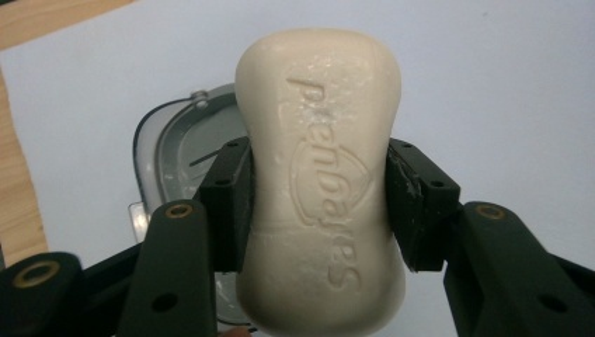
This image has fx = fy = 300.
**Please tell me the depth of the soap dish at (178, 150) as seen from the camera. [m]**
0.175 meters.

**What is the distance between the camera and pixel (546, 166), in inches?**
8.3 inches.

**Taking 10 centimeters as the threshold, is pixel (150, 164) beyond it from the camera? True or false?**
True.

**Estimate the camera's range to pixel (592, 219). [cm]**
20.3 centimeters.

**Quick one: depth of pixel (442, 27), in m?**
0.235 meters.

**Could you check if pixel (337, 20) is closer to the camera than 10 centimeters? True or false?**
False.

